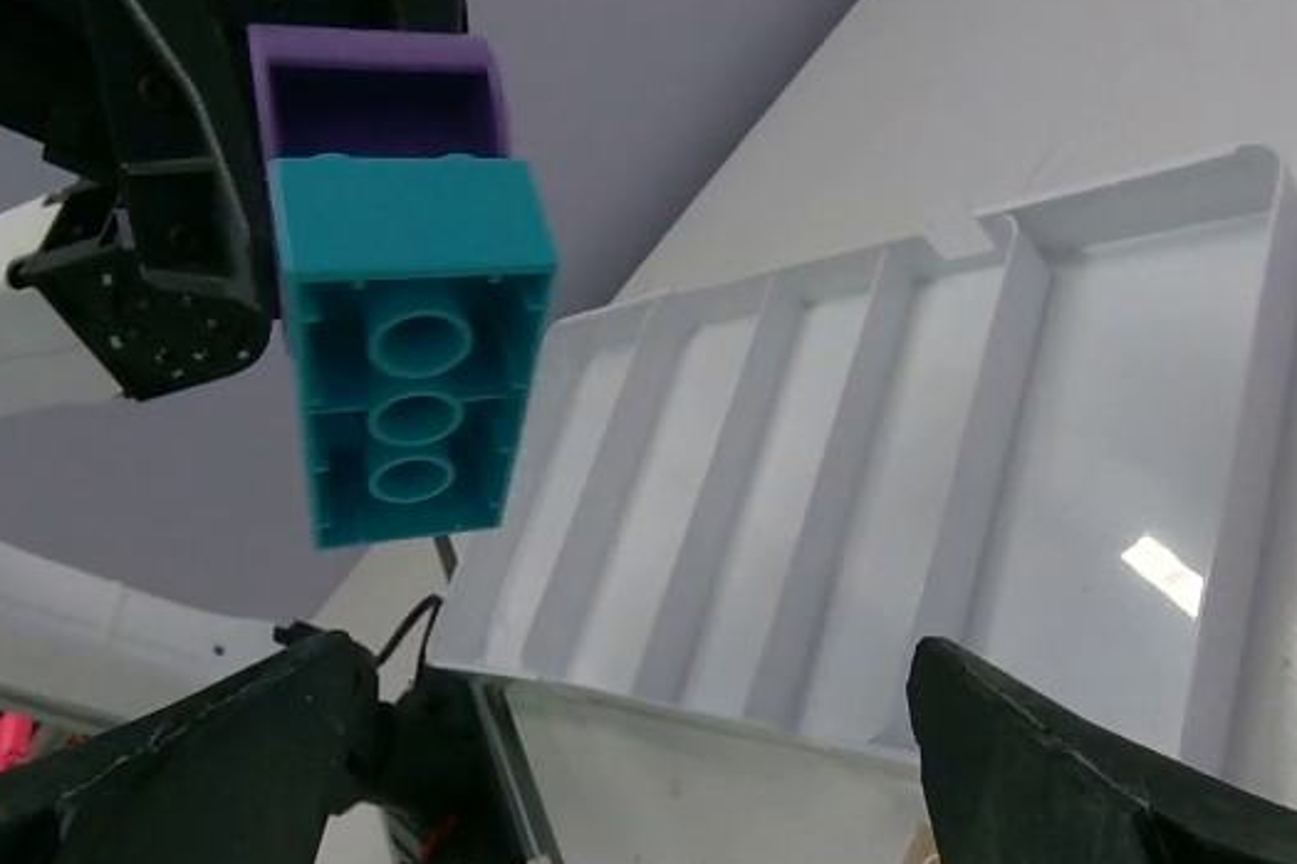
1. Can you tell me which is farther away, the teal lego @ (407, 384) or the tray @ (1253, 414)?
tray
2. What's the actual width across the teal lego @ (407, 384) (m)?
0.031
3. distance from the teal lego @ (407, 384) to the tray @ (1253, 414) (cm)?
33.6
